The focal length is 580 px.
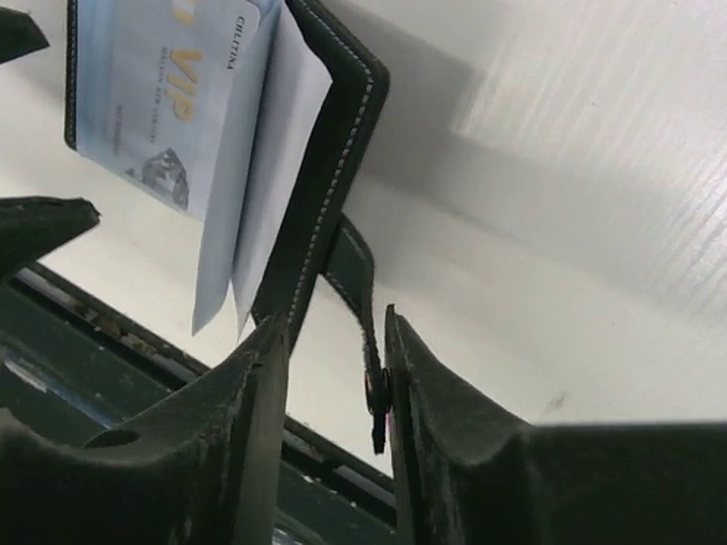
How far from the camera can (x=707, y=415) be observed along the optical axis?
184 millimetres

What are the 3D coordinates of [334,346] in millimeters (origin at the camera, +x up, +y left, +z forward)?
(-30, 12, 240)

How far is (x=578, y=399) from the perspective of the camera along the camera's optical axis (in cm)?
20.2

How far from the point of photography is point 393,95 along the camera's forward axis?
0.583 feet

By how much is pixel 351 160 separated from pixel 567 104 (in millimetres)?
62

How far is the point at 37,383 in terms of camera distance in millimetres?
366

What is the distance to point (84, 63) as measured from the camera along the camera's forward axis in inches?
8.45

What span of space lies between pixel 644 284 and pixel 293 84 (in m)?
0.120

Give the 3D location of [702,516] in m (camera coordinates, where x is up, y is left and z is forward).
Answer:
(-0.013, -0.018, 0.031)

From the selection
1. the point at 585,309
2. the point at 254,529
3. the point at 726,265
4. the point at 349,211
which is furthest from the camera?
the point at 349,211

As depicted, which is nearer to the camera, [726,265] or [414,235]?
[726,265]

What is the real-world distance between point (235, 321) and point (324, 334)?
1.83 inches

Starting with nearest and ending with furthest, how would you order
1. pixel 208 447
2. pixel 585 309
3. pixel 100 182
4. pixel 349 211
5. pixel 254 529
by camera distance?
pixel 208 447, pixel 254 529, pixel 585 309, pixel 349 211, pixel 100 182

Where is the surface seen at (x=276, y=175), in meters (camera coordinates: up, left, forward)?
(0.030, 0.027, 0.177)

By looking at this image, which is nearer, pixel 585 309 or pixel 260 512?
pixel 260 512

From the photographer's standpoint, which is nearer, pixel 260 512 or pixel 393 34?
pixel 260 512

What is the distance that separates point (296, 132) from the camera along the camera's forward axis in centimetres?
16.2

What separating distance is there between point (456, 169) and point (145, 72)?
0.118m

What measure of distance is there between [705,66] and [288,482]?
0.262 metres

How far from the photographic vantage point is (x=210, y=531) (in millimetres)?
72

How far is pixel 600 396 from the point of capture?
19.8cm

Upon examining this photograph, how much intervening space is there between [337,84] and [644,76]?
3.17 inches

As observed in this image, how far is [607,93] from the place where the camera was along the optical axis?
0.500ft
